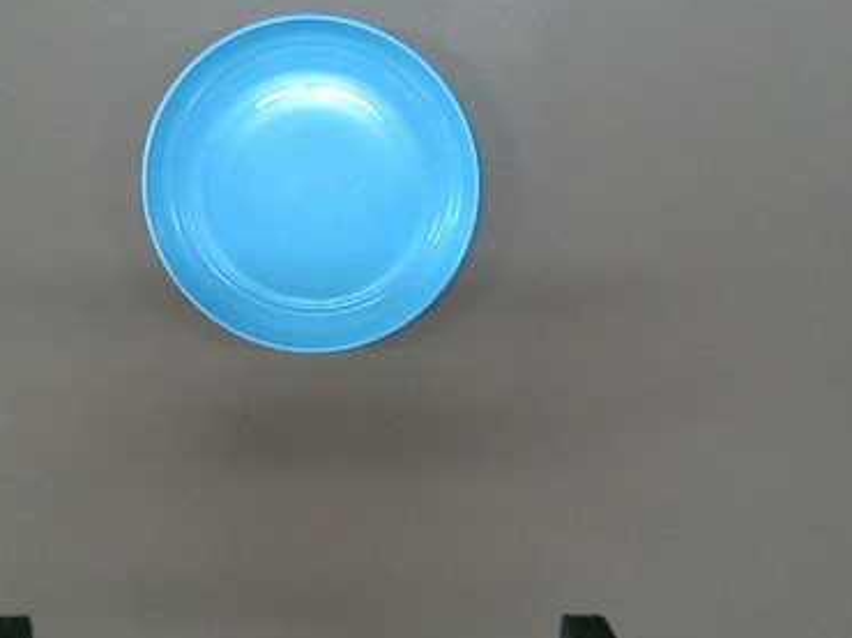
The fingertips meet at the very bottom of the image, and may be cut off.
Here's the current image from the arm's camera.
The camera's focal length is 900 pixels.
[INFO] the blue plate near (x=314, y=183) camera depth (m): 0.542
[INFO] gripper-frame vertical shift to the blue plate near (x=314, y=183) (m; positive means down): -0.097
